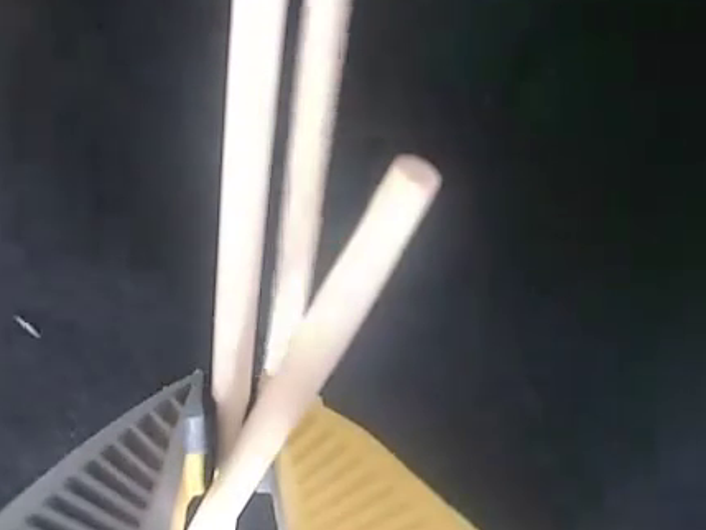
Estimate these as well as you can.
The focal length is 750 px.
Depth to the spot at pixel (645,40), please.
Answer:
13.0 cm
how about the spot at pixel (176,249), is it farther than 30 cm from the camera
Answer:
nope
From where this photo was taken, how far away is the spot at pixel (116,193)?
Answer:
12.7 cm
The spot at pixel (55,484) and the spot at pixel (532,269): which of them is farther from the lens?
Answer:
the spot at pixel (532,269)
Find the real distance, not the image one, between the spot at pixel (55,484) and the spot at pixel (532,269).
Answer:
9.5 cm
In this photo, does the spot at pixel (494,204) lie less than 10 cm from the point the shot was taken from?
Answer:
nope
